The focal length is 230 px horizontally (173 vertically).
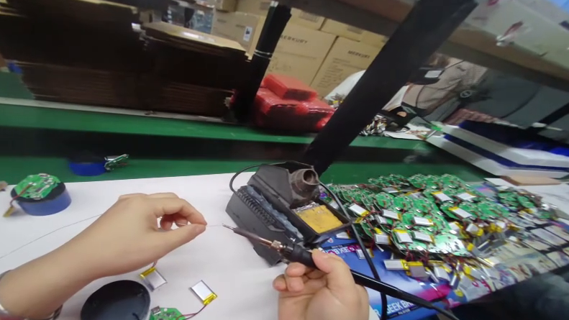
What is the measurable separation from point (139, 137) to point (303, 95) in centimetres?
56.6

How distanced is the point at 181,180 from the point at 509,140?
4.316 ft

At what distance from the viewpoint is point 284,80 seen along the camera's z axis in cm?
83.5

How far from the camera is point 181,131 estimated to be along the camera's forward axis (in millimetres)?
622

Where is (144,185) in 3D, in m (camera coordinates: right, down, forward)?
(-0.255, 0.060, 0.367)

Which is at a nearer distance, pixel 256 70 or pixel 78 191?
pixel 78 191

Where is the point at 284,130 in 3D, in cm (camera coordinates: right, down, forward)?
(-0.6, -13.5, 83.9)

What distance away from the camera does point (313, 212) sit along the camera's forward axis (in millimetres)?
316

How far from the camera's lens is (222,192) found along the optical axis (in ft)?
1.296

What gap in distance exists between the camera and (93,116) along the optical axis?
552mm

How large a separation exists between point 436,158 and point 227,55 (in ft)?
3.583

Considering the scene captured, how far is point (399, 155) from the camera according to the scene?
1.352m

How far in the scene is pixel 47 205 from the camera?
0.778ft

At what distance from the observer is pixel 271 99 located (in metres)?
0.772

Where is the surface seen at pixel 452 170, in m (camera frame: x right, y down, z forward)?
(0.729, 0.075, 1.219)

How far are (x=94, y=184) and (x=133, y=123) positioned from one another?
1.036 ft

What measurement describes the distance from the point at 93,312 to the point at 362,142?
3.683ft

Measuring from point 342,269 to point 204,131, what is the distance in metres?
0.598

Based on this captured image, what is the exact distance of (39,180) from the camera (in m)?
0.245
